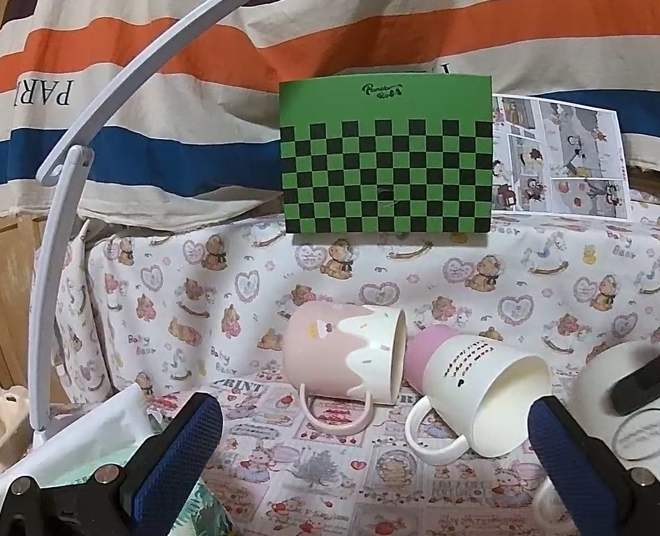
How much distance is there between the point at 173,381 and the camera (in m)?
0.411

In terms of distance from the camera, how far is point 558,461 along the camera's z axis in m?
0.071

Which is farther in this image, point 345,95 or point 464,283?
point 464,283

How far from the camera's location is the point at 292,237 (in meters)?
0.328

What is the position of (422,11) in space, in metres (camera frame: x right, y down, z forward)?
(0.090, -0.284, 0.316)

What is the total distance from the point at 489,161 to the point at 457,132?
0.034 meters

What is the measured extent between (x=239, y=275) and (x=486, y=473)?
0.281m

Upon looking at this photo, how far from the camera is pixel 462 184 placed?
26.9cm

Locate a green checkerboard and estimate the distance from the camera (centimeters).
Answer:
(385, 164), 27.6 centimeters

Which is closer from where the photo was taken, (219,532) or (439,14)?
(219,532)

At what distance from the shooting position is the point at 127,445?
0.520 feet

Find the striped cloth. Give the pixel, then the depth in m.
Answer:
(374,16), 0.311 m

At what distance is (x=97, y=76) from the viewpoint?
29.5 cm

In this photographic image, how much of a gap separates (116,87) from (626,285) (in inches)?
17.81

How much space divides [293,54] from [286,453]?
36.9cm

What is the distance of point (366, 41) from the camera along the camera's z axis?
33.4 centimetres

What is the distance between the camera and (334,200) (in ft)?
0.966

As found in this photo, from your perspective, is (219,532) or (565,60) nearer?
(219,532)

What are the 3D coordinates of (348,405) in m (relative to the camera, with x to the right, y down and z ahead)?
(0.014, 0.114, 0.286)

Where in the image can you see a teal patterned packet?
(197, 523)

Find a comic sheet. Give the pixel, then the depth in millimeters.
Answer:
(556, 158), 358 millimeters
